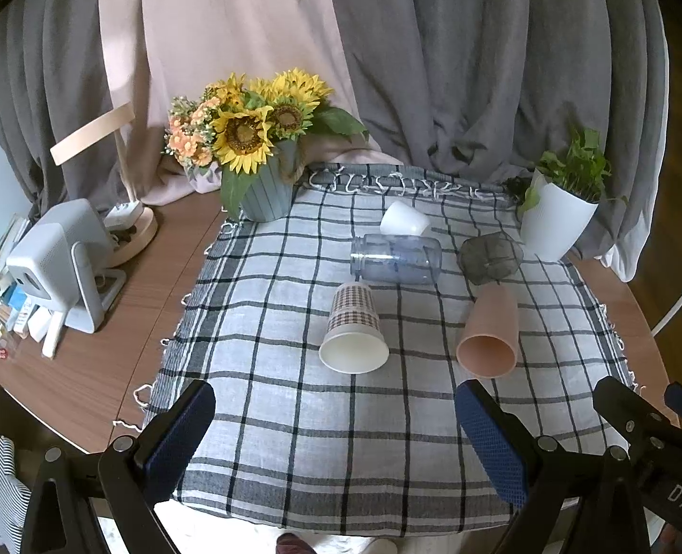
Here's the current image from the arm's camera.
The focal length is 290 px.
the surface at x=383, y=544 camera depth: 64.0 cm
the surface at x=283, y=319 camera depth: 37.6 cm
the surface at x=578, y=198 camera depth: 35.2 cm
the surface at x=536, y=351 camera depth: 33.6 cm
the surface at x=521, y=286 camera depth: 42.1 cm
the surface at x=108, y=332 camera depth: 35.7 cm
